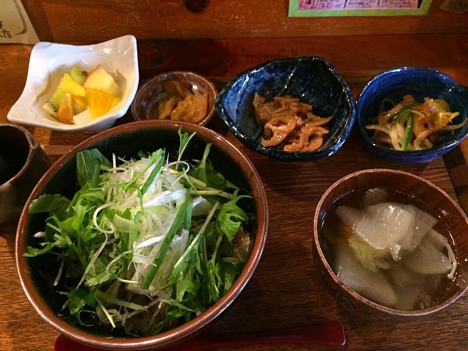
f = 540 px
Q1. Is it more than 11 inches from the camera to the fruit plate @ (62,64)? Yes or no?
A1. yes

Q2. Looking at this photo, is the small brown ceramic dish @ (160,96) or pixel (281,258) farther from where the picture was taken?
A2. the small brown ceramic dish @ (160,96)

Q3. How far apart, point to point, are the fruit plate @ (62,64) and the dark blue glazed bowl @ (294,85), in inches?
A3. 7.6 inches

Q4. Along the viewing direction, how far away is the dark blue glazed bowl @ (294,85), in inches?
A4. 17.6 inches

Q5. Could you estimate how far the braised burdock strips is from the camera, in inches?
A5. 16.7 inches

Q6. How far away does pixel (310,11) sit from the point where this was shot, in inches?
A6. 18.5 inches

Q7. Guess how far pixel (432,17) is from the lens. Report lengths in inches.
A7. 18.8 inches

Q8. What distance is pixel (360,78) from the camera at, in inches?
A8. 18.5 inches

